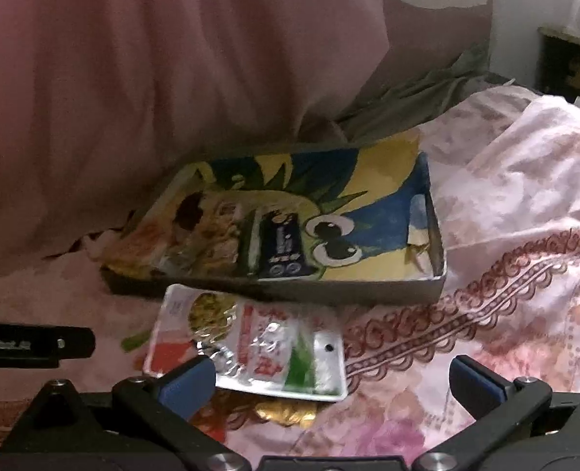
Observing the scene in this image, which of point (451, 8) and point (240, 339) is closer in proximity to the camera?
point (240, 339)

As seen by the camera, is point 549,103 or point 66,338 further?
point 549,103

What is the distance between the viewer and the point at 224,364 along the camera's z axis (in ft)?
0.850

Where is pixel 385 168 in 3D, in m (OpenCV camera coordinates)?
(0.126, -0.091, 0.469)

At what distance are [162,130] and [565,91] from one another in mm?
937

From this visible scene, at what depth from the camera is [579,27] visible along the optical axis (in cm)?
59.9

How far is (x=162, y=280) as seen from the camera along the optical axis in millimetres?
334

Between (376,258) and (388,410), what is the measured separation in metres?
0.162

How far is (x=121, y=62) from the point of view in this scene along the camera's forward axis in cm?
42.0

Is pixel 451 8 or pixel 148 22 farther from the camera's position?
pixel 451 8

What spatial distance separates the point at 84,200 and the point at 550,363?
2.026 feet

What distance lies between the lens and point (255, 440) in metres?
0.233

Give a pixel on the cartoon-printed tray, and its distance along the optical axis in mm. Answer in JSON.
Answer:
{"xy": [437, 270], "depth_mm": 309}

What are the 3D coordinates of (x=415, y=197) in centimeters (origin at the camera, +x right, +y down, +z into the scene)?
(14.1, -4.5, 39.5)

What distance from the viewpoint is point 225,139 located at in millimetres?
542

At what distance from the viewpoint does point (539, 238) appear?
12.68 inches

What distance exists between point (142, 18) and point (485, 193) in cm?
48.4

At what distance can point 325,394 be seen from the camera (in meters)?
0.258

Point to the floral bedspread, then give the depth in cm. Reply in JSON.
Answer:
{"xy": [546, 276], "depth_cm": 28.7}
